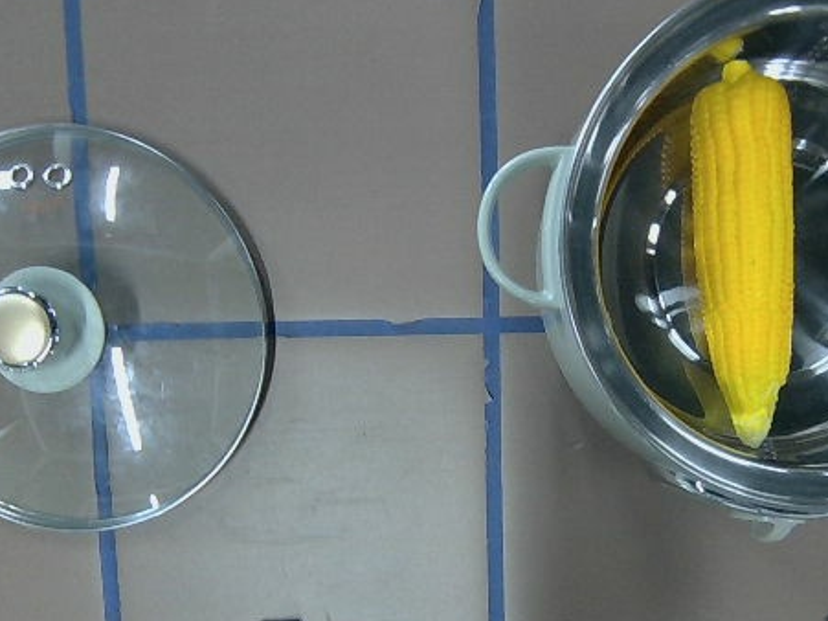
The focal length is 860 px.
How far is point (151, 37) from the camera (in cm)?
49.4
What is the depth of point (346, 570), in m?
0.528
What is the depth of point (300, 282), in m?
0.509
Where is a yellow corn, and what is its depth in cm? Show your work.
Pixel: (744, 186)
Edge pixels: (696, 254), (791, 252)
Size in the image = sqrt((791 - 696)^2 + (254 - 252)^2) = 95 px
True size: about 4.5 cm
Depth = focal length * true size / size in the image = 860 * 4.5 / 95 = 40.7 cm
